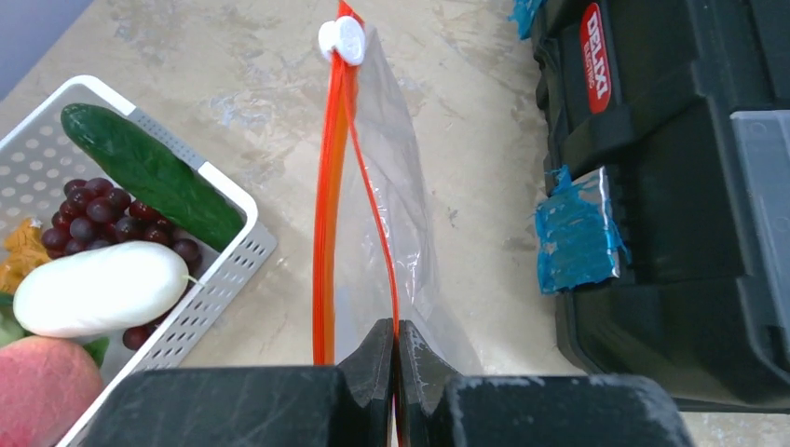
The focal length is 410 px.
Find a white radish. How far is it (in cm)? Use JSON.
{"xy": [97, 292], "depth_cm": 24.6}
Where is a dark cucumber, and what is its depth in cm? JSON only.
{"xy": [132, 157], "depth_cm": 28.1}
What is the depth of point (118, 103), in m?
0.324
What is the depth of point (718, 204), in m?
0.172
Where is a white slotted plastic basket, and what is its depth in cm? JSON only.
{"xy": [42, 160], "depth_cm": 34.3}
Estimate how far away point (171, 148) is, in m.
0.311
